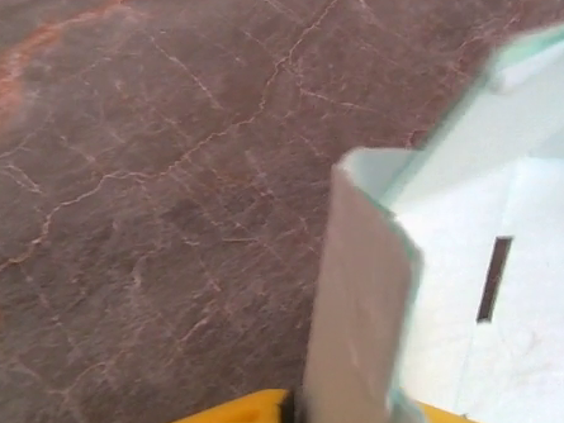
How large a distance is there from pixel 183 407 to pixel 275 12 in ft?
0.436

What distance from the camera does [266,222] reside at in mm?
145

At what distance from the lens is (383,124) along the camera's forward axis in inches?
6.83

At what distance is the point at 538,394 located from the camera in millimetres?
119

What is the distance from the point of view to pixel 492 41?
0.211m

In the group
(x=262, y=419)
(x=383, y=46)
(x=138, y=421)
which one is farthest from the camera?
(x=383, y=46)

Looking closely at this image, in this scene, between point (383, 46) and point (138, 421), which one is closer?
point (138, 421)

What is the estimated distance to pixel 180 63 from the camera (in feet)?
0.516

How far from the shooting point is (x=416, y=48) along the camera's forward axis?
0.194 meters

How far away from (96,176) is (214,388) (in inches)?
2.49

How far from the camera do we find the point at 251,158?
0.152m

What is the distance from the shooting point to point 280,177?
6.01 inches

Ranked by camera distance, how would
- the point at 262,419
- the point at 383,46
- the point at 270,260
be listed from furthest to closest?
the point at 383,46 > the point at 270,260 > the point at 262,419

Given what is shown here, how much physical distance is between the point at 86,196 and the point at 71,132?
0.063 feet

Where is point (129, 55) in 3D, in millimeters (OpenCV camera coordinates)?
(-45, -47, 153)

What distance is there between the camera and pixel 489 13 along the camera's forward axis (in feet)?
0.716

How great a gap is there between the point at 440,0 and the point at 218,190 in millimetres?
137

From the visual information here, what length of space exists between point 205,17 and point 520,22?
0.147m

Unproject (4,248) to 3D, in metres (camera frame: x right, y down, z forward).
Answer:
(-0.066, 0.009, 0.122)

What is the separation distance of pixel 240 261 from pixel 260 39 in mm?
79

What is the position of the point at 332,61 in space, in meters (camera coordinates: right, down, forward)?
(0.018, -0.053, 0.178)

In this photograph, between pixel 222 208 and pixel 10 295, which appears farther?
pixel 222 208

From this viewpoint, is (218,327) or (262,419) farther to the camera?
(218,327)
